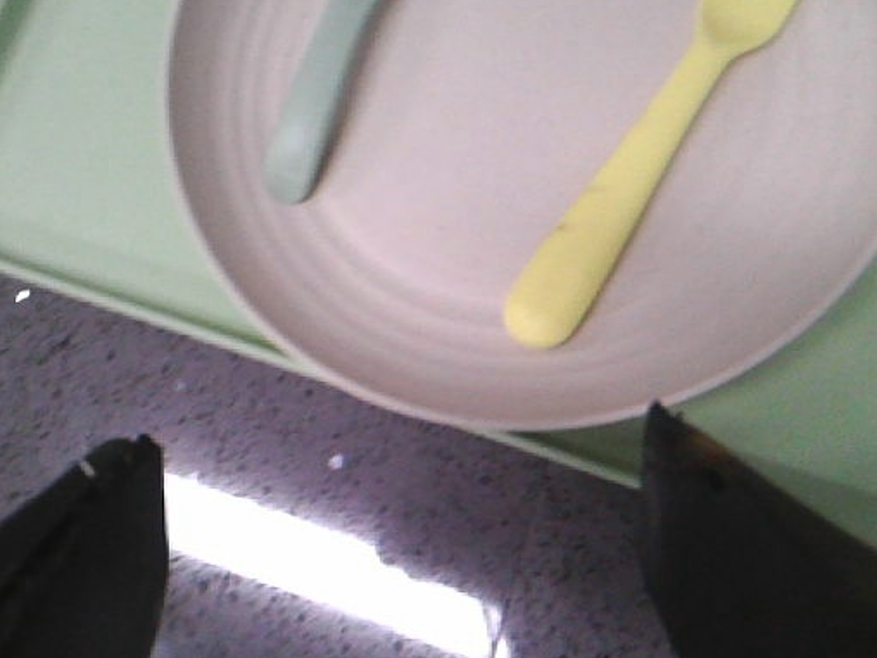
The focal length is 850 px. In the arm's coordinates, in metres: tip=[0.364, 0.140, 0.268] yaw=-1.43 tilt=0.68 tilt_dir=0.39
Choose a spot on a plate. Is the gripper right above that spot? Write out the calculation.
Plate: at (472, 213)
Going straight down, the gripper lands at: (497, 508)
Offset right in the picture: about -0.001 m
Offset up in the picture: about 0.091 m
Picture right, in the arm's axes = (cos(yaw), sin(yaw)) = (cos(-1.43), sin(-1.43)) = (0.140, -0.990)
Picture up, in the arm's axes = (-sin(yaw), cos(yaw)) = (0.990, 0.140)
Move = offset right * picture right + offset up * picture up = -0.001 * (0.140, -0.990) + 0.091 * (0.990, 0.140) = (0.090, 0.014) m
Target = tip + move = (0.364, 0.140) + (0.090, 0.014) = (0.454, 0.154) m
Distance to move = sqrt(0.090^2 + 0.014^2) = 0.091 m
Lined up (within 0.02 m)? 0.091 >= 0.02, so no
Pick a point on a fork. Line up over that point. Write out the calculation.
Fork: at (660, 125)
Going straight down, the gripper lands at: (497, 508)
Offset right in the picture: about 0.058 m
Offset up in the picture: about 0.112 m
Picture right, in the arm's axes = (cos(yaw), sin(yaw)) = (cos(-1.43), sin(-1.43)) = (0.140, -0.990)
Picture up, in the arm's axes = (-sin(yaw), cos(yaw)) = (0.990, 0.140)
Move = offset right * picture right + offset up * picture up = 0.058 * (0.140, -0.990) + 0.112 * (0.990, 0.140) = (0.119, -0.042) m
Target = tip + move = (0.364, 0.140) + (0.119, -0.042) = (0.483, 0.098) m
Distance to move = sqrt(0.119^2 + (-0.042)^2) = 0.126 m
Lined up before the move (within 0.02 m)? 0.126 >= 0.02, so no
